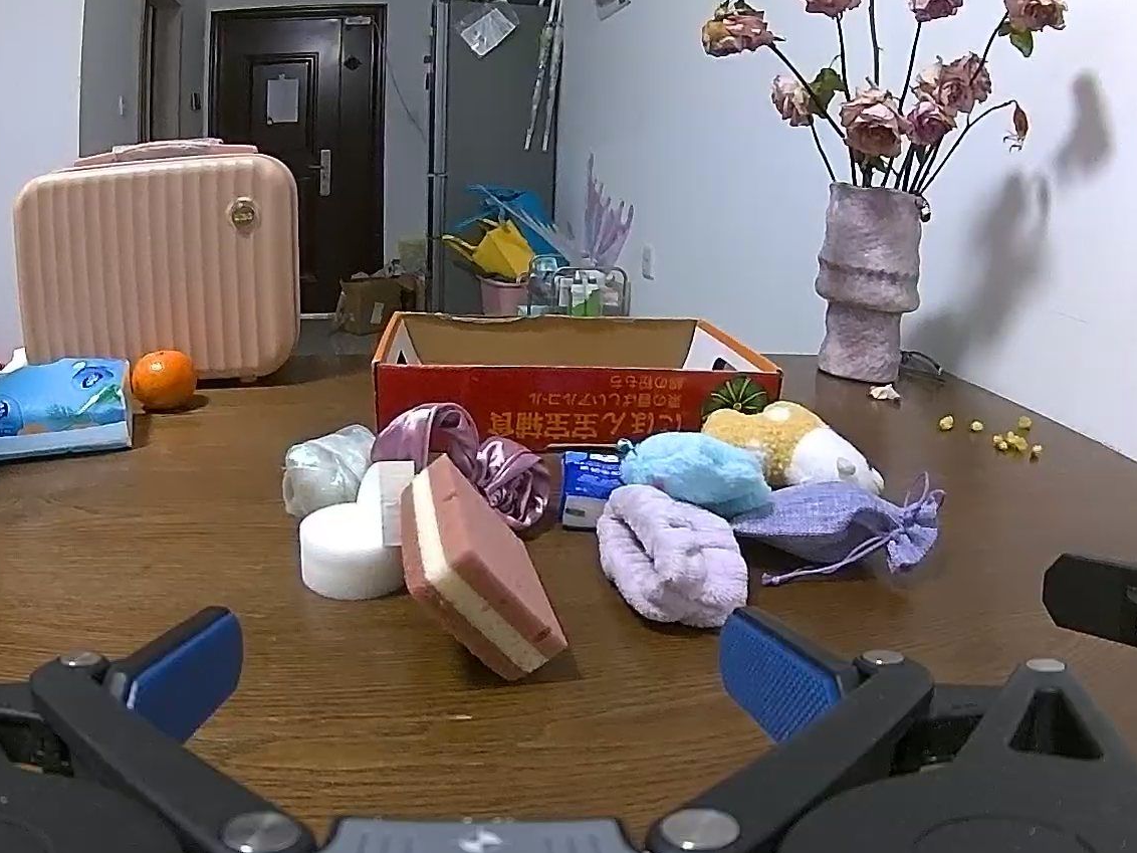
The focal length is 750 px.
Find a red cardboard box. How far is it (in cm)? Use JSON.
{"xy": [550, 380], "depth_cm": 57.3}
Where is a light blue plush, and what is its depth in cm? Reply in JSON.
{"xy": [701, 470], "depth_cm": 40.2}
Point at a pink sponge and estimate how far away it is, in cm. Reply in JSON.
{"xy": [467, 566], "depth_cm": 29.6}
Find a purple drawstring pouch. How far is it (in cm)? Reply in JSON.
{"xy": [830, 525], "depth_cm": 39.7}
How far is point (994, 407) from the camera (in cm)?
76.9
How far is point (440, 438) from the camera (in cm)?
42.9
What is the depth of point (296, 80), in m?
4.54
